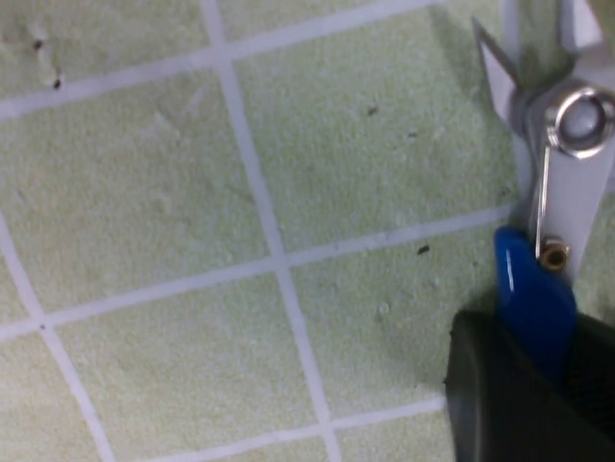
Q: the depth at the blue handle? Roughly is fine.
A: approx. 104 mm
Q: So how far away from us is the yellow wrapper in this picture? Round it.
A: I can't answer that: there isn't a yellow wrapper in the photo.
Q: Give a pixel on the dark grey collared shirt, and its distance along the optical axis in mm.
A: I can't tell, because I don't see any dark grey collared shirt.
